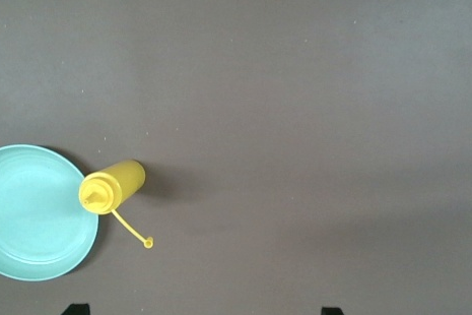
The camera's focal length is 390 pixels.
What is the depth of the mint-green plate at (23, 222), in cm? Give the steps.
Actual size ≈ 19.9 cm
Edges: (1, 147), (49, 279)
Apparent size = sqrt((49 - 1)^2 + (279 - 147)^2) = 140 px
Depth = focal length * actual size / apparent size = 390 * 19.9 / 140 = 55.4 cm
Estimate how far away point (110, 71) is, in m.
0.55
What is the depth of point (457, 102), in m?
0.56
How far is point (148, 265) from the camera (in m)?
0.59
